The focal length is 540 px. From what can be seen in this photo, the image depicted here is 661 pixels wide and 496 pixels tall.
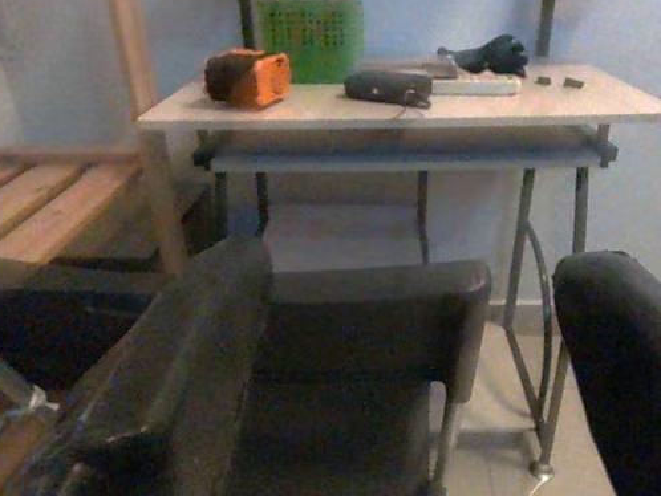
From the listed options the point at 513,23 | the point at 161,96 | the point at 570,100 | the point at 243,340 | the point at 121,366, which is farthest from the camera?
the point at 161,96

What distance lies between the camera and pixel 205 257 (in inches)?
3.54

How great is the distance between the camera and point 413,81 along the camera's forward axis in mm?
758

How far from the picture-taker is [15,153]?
88.5 centimetres

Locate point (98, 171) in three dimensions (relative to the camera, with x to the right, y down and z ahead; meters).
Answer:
(-0.342, -0.114, 0.816)

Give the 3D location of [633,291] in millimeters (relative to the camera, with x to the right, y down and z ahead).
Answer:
(45, 6, 77)

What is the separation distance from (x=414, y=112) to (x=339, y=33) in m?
0.217

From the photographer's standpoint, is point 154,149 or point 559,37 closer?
point 154,149

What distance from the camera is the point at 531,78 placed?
0.862 metres

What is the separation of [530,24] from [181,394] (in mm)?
1147

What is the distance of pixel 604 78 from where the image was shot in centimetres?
84.9

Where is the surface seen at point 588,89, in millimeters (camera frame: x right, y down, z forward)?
(407, -250, 807)

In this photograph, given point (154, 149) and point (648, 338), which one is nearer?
point (648, 338)

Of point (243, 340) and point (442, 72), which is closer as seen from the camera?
point (243, 340)

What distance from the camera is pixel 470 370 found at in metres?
0.498

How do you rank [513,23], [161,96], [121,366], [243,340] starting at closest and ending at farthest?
[121,366] < [243,340] < [513,23] < [161,96]

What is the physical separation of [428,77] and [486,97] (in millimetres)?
94

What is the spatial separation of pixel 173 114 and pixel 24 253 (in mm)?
265

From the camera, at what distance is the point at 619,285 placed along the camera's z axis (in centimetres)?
7.9

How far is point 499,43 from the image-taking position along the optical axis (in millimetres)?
826

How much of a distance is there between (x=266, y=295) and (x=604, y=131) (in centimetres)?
83.3

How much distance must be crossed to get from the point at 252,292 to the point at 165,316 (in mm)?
21

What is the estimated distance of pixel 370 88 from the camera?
77.2cm
